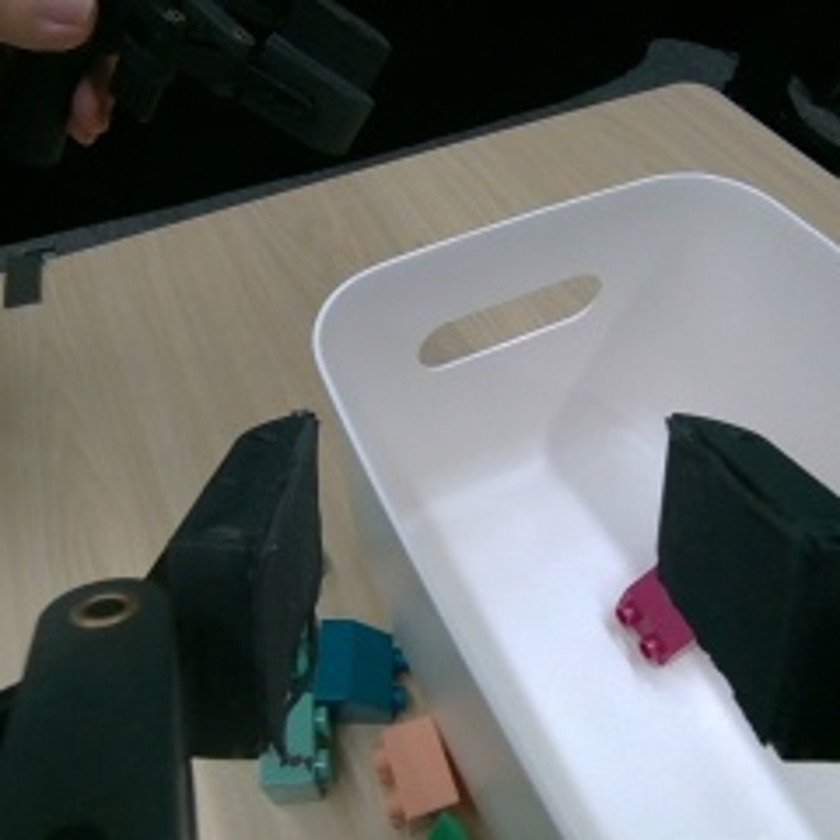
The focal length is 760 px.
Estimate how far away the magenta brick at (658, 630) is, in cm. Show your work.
Real size ≈ 3.3 cm
Edges: (631, 584), (674, 657)
Size in pixels = √((674 − 631)² + (657 − 584)²) = 85 px
Distance = focal length × real size ÷ size in pixels = 760 × 3.3 ÷ 85 = 29.5 cm
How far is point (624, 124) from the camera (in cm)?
57.5
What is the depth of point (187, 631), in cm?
7.0
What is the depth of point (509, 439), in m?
0.36
